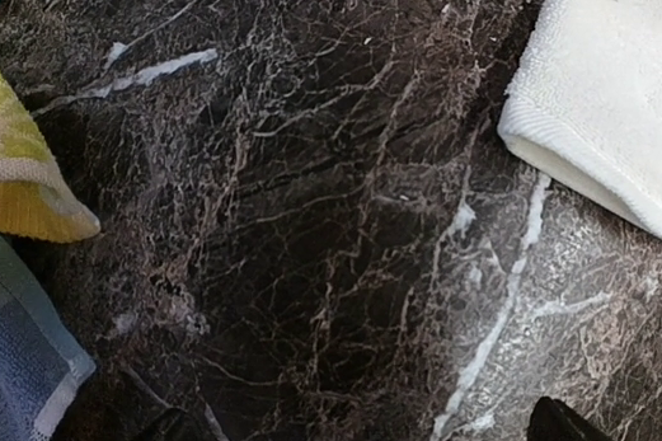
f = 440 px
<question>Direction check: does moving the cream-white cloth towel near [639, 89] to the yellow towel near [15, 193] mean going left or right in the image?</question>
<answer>Left</answer>
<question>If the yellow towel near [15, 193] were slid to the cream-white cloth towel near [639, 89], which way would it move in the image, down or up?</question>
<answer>Up</answer>
